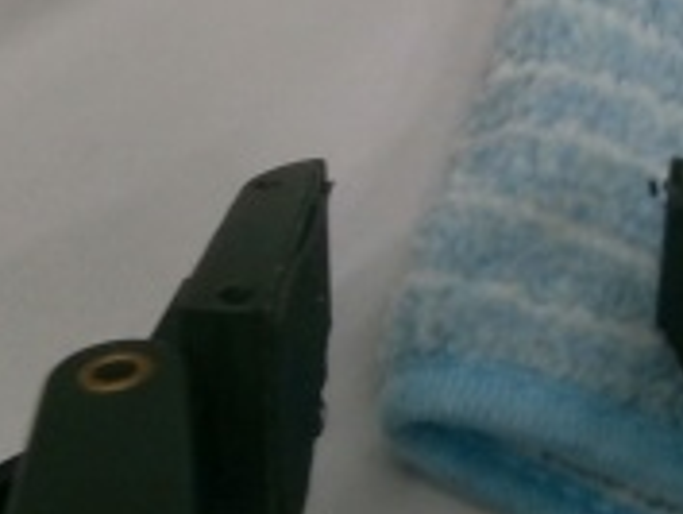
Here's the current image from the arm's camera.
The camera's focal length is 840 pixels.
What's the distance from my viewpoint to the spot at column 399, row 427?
0.125 m
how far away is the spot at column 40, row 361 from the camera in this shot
0.134 m
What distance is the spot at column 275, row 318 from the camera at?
0.073 m
